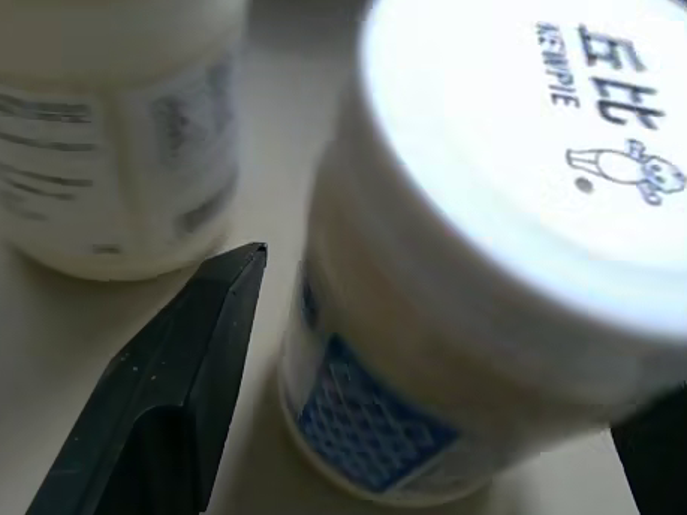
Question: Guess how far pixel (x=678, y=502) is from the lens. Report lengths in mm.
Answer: 77 millimetres

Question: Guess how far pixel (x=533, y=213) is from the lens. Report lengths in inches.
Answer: 2.0 inches

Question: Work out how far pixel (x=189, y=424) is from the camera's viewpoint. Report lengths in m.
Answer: 0.072 metres

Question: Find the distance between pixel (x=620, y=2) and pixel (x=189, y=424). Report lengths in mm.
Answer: 73 millimetres

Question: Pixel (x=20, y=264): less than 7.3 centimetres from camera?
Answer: No

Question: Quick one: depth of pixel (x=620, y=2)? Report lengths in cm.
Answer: 6.8 centimetres

